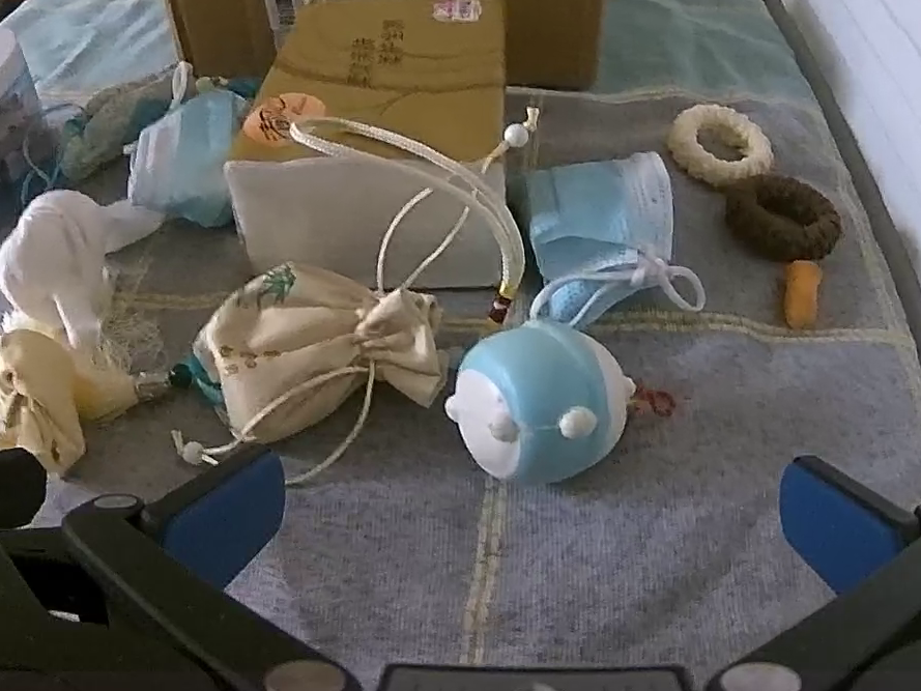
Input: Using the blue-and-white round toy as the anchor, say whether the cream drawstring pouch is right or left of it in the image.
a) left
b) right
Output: a
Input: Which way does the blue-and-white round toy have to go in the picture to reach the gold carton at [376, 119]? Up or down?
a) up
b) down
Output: a
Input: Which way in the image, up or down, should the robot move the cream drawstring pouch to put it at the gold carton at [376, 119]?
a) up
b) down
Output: a
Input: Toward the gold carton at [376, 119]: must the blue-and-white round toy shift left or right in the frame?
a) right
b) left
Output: b
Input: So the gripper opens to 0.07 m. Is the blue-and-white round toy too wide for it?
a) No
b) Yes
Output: a
